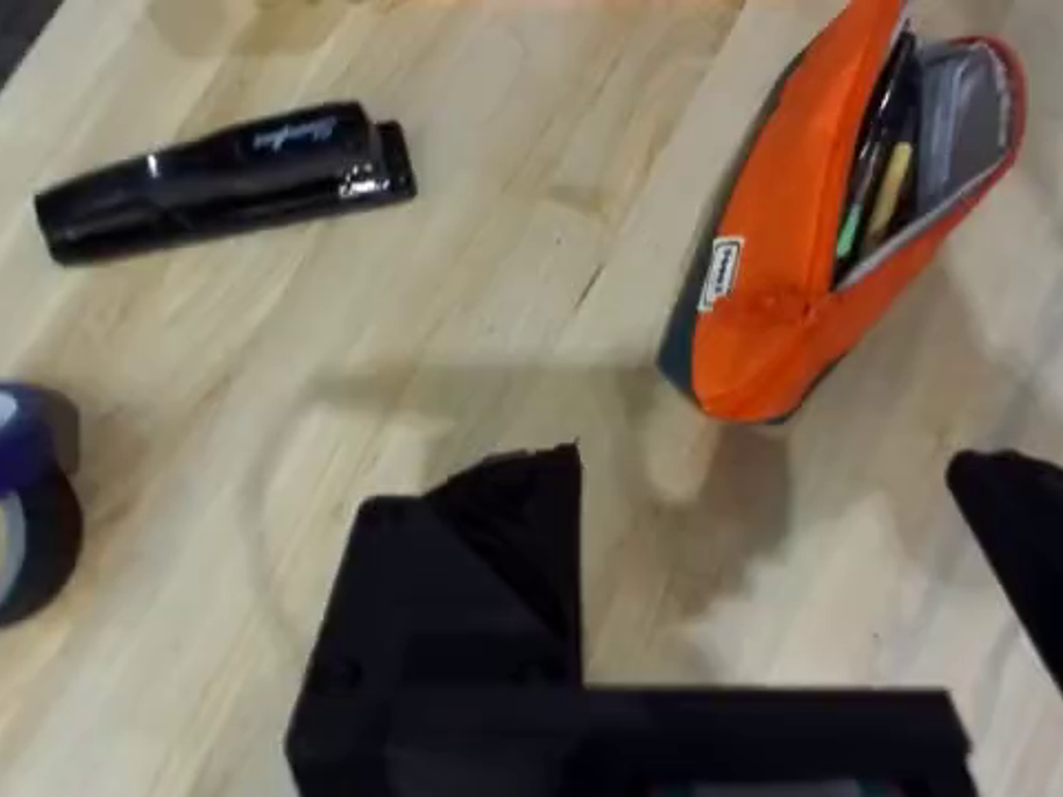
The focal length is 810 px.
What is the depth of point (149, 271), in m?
0.415
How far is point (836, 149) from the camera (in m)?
0.347
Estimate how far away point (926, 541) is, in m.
0.437
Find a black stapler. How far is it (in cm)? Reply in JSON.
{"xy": [224, 180], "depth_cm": 37.4}
